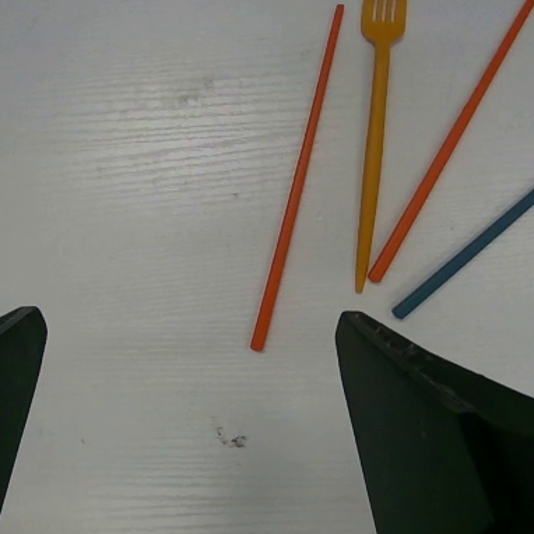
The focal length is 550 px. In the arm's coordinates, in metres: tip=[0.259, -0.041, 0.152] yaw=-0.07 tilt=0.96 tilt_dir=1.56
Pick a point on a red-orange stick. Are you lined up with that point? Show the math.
Red-orange stick: pixel (273, 285)
Where the gripper would land if it went straight down: (225, 312)
Offset right in the image: about 0.025 m
Offset up in the image: about 0.014 m
Image right, in the arm's axes = (cos(yaw), sin(yaw)) = (cos(-0.07), sin(-0.07)) = (0.998, -0.070)
Image up, in the arm's axes = (-sin(yaw), cos(yaw)) = (0.070, 0.998)
Move = offset right * image right + offset up * image up = 0.025 * (0.998, -0.070) + 0.014 * (0.070, 0.998) = (0.026, 0.012) m
Goal = tip + move = (0.259, -0.041) + (0.026, 0.012) = (0.285, -0.029) m
Distance to move = sqrt(0.026^2 + 0.012^2) = 0.029 m
Lined up (within 0.02 m)? 0.029 >= 0.02, so no
